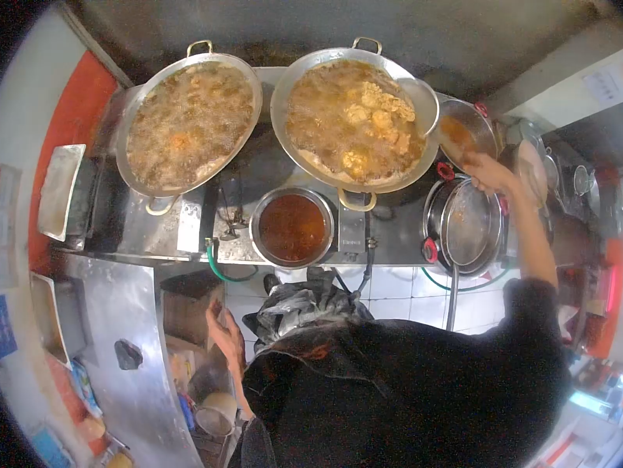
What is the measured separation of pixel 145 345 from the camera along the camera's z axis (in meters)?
0.55

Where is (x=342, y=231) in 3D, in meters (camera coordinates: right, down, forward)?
(0.096, -0.008, 0.745)

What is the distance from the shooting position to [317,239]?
0.76 meters

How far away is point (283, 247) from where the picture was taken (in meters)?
0.76

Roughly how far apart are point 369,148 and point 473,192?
48.6cm

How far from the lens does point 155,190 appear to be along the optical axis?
54.2cm

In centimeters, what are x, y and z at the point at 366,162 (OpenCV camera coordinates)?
(14.1, -18.5, 59.0)

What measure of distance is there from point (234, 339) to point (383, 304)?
1250 mm

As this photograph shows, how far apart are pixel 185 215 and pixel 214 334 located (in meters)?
0.42

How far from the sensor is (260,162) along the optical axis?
0.83 m

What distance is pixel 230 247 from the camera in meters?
0.78

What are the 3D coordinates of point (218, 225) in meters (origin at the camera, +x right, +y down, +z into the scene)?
(-0.326, -0.030, 0.790)

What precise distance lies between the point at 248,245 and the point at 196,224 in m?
0.19

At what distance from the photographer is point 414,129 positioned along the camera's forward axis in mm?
602

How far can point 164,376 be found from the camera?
0.56 meters

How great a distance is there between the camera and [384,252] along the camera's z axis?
79.5cm
